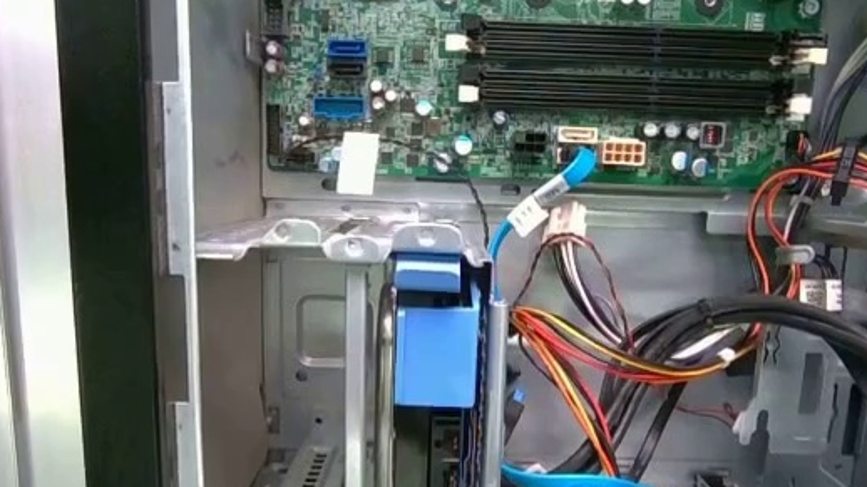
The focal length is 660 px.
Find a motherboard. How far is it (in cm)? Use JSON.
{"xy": [497, 27], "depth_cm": 29.0}
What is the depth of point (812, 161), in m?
0.28
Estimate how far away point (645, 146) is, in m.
0.29
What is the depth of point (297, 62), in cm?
29.9
